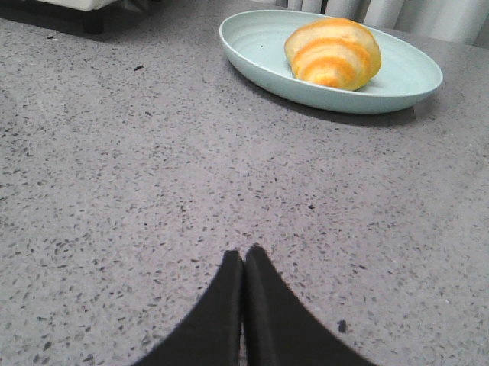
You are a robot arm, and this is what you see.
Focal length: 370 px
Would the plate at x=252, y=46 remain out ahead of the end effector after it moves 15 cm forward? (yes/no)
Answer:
Yes.
